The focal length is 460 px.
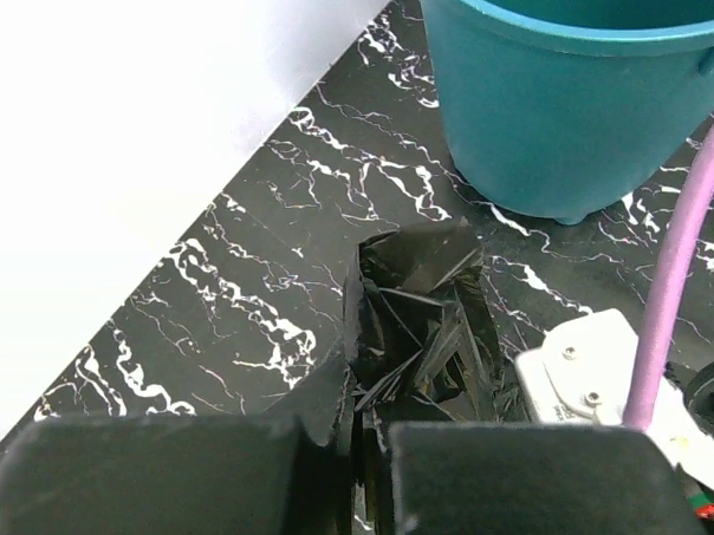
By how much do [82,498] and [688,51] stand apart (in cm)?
25.7

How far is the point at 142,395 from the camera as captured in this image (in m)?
0.50

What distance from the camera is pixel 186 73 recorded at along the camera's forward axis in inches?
16.94

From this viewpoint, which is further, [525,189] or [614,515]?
[525,189]

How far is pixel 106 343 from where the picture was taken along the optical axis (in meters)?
0.53

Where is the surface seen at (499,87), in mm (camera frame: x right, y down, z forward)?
(83, -105, 269)

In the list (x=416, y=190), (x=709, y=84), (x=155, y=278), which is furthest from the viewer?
(x=155, y=278)

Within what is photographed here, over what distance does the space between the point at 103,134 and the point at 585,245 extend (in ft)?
1.49

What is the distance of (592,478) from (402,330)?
0.289ft

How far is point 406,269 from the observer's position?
0.427 feet

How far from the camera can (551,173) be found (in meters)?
0.34

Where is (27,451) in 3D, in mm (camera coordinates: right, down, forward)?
(-24, 13, 33)

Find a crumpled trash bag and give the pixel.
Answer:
(417, 304)

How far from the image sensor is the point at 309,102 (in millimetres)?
564

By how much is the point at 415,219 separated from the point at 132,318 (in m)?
0.34

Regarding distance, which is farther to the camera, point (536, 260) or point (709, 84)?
point (536, 260)

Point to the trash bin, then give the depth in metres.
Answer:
[553, 121], 0.273 metres

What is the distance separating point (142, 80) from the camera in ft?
1.32

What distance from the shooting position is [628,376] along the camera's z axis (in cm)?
15.3
